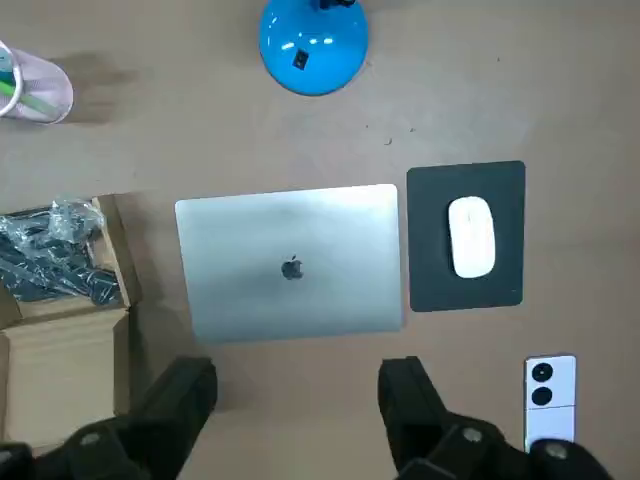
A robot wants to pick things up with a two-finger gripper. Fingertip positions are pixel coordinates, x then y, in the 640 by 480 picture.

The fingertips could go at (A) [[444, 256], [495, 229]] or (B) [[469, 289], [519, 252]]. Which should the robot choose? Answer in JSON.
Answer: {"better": "A", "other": "slips"}

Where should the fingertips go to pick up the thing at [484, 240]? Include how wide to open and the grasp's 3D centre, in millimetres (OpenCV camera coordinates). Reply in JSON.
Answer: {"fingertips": [[441, 241], [496, 232]], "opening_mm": 78, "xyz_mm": [204, -10, 540]}

